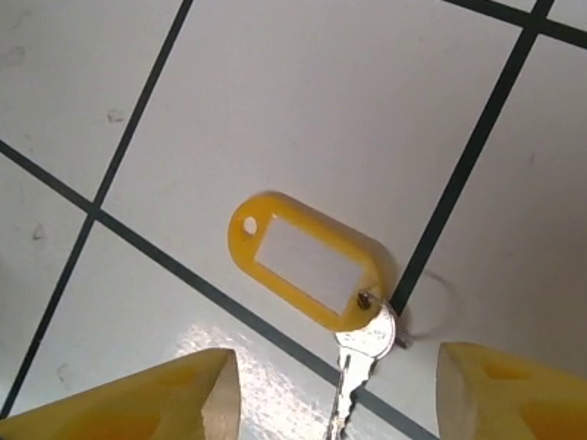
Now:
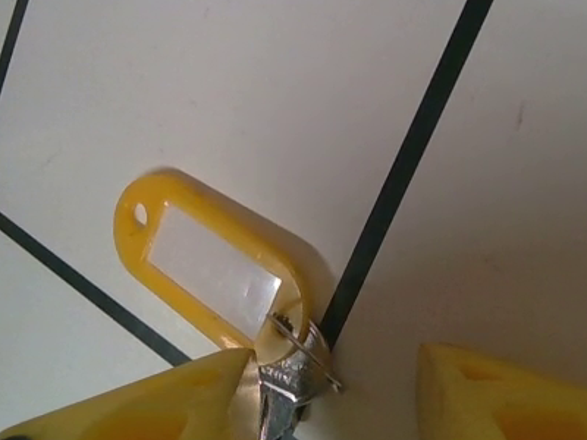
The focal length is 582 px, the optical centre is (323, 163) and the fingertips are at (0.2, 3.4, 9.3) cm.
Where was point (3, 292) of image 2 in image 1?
[123, 288]
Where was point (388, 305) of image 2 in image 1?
[444, 286]
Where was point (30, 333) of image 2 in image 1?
[145, 321]
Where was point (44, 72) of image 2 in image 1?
[173, 121]
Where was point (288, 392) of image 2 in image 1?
[363, 353]
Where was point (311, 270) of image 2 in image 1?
[384, 262]
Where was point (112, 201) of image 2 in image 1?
[227, 216]
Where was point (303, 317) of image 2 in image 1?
[378, 296]
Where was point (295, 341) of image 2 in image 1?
[371, 314]
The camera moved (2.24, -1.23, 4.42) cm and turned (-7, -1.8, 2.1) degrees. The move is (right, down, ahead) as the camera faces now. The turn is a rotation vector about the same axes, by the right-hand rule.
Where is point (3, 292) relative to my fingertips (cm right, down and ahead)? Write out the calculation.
Match in image 1: (123, 288)
Lens distortion: small
Corrected for the turn = (123, 288) rotated by (7, 1.8, -2.1) degrees = (150, 221)
Shift in x = 150 − 3 = 147 px
Pixels from centre = 150 − 323 = -173 px
Depth = (focal length × move right − pixels from centre × move ahead) ÷ shift = (582 × 2.24 − (-173) × 4.42) ÷ 147 = (1303.68 − (-764.66)) ÷ 147 = 2068.34 ÷ 147 = 14.1 cm
Right of the camera = (x − centre x) × depth ÷ focal length = (3 − 323) × 14.1 ÷ 582 = -7.8 cm
Down from the camera = (y − centre y) × depth ÷ focal length = (292 − 163) × 14.1 ÷ 582 = 3.1 cm
From the fingertips = (right, down, depth) − fingertips = (-7.8, 3.1, 14.1) − (0.2, 3.4, 9.3) = (-8.0, -0.3, 4.8) cm
Between the fingers? no
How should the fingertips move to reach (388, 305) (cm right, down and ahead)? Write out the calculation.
Match in image 1: (444, 286)
Lens distortion: small
Corrected for the turn = (444, 286) rotated by (7, 1.8, -2.1) degrees = (464, 209)
Shift in y = 209 − 305 = -96 px
Pixels from centre = 209 − 163 = 46 px
Depth = (focal length × move down − pixels from centre × move ahead) ÷ shift = (582 × (-1.23) − 46 × 4.42) ÷ (-96) = (-715.86 − 203.32) ÷ (-96) = -919.18 ÷ (-96) = 9.6 cm
Right of the camera = (x − centre x) × depth ÷ focal length = (388 − 323) × 9.6 ÷ 582 = 1.1 cm
Down from the camera = (y − centre y) × depth ÷ focal length = (305 − 163) × 9.6 ÷ 582 = 2.3 cm
From the fingertips = (right, down, depth) − fingertips = (1.1, 2.3, 9.6) − (0.2, 3.4, 9.3) = (0.9, -1.1, 0.3) cm
Between the fingers? maybe
